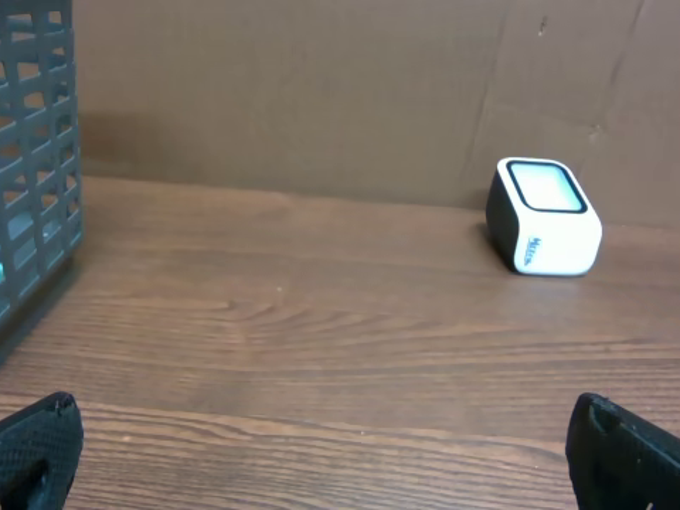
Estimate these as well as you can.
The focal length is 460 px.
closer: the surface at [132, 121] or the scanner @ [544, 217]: scanner @ [544, 217]
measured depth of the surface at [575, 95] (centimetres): 56.5
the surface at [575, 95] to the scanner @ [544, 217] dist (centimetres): 19.4
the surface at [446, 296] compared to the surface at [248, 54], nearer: surface at [446, 296]
